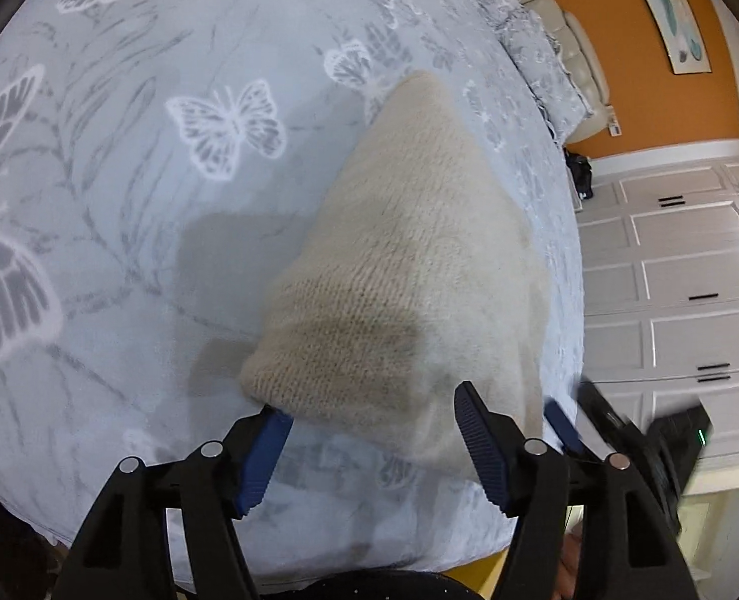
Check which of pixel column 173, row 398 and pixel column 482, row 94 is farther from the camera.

Pixel column 482, row 94

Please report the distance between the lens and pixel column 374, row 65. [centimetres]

23.4 centimeters

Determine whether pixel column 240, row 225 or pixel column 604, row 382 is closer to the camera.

Pixel column 240, row 225

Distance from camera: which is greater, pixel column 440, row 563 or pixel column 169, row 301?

Pixel column 440, row 563

